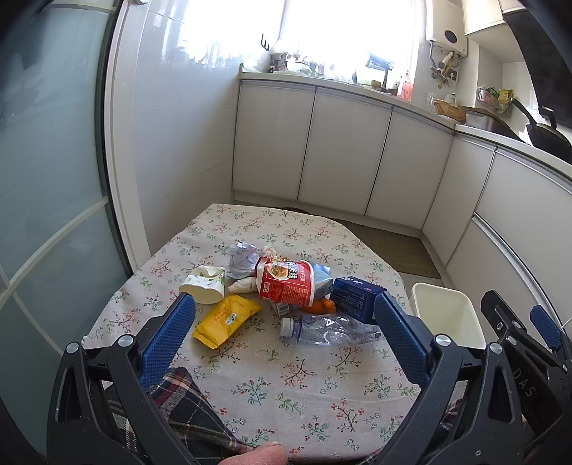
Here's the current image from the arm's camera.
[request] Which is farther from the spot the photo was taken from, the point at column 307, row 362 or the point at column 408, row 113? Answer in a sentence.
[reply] I think the point at column 408, row 113.
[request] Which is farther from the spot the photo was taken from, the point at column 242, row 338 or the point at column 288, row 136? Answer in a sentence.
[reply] I think the point at column 288, row 136.
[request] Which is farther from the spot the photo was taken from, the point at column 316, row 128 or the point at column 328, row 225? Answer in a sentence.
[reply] I think the point at column 316, row 128.
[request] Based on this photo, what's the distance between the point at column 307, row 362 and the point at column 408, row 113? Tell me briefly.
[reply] Around 117.4 cm.
